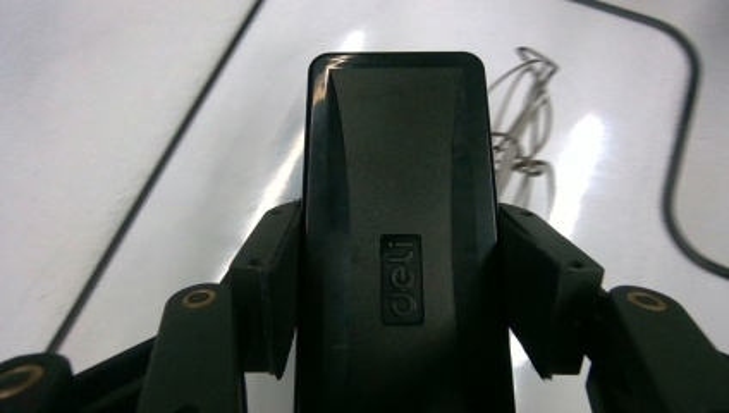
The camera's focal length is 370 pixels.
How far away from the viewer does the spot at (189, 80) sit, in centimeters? 14.5
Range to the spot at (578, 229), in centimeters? 12.0
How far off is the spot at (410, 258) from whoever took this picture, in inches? 3.1
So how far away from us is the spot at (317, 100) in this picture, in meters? 0.089
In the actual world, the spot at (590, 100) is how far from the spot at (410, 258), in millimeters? 99
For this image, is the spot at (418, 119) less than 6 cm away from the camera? Nope.
